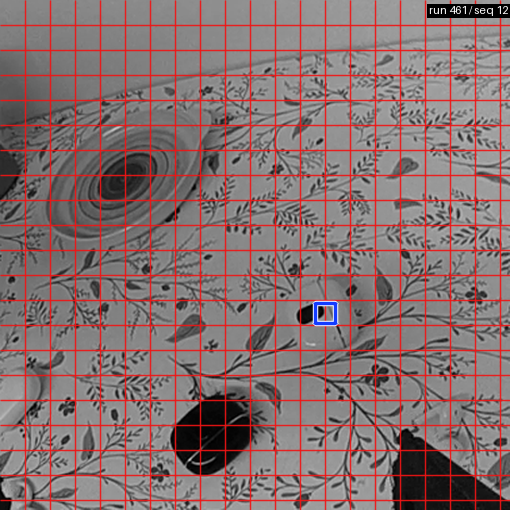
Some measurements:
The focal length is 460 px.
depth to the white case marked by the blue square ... 29.4 cm.
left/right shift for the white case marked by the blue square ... Right 8.8 cm.
